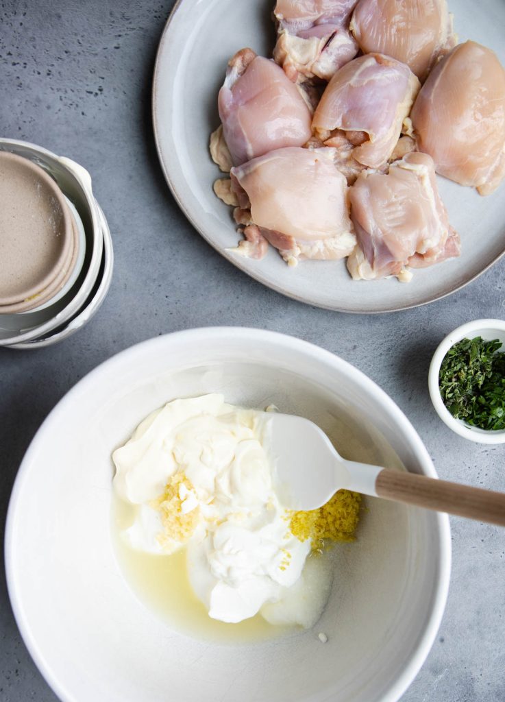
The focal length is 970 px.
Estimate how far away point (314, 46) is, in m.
0.673
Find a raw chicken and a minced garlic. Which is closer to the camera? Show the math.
Raw chicken: at (399, 221), depth ≈ 66.7 cm
Minced garlic: at (177, 510), depth ≈ 60.0 cm
Compare the depths: 60.0 < 66.7
Closer to the camera: minced garlic
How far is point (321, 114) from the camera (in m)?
0.673
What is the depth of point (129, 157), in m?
0.694
